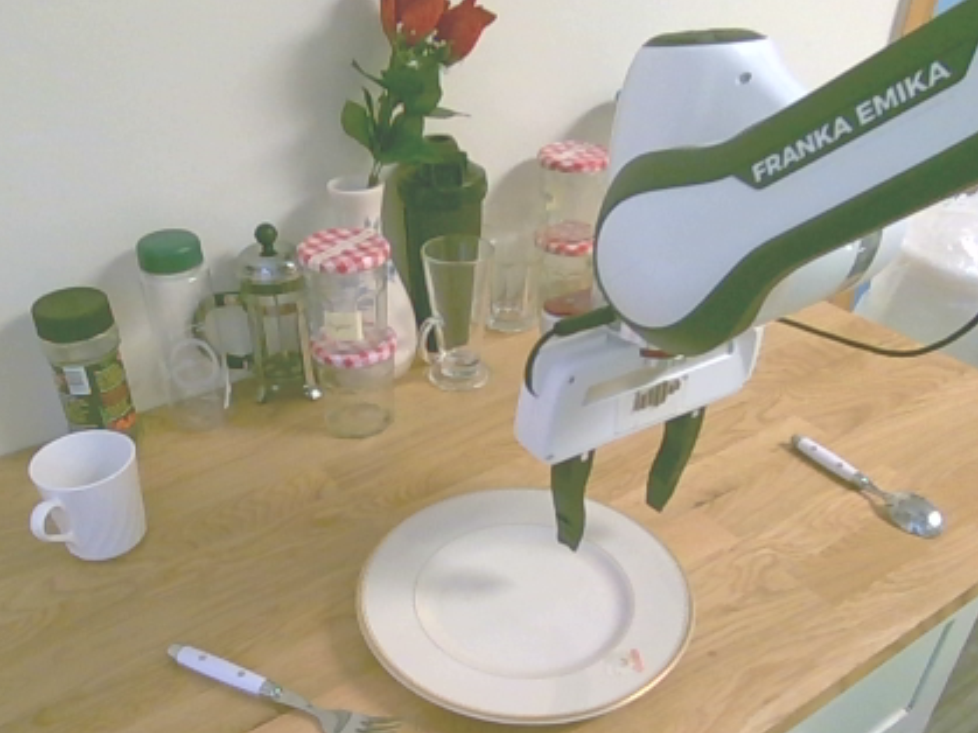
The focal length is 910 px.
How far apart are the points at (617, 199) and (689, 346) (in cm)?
7.9
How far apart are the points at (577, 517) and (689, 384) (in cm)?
12.2
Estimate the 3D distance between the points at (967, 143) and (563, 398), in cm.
28.0
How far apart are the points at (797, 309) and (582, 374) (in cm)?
14.7
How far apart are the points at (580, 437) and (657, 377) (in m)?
0.07
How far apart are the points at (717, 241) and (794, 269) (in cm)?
3.5
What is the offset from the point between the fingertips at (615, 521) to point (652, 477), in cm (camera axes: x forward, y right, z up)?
0.9, 3.1, 3.5
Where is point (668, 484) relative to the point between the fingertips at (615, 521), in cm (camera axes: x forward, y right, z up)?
-0.6, 4.0, 2.9
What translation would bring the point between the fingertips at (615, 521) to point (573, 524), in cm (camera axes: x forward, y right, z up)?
-4.1, -3.9, 0.0
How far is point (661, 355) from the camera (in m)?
0.59
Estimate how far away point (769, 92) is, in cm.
47.6
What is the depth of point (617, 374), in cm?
59.6
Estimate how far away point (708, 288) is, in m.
0.41
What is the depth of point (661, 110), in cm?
50.0
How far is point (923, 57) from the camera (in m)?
0.33
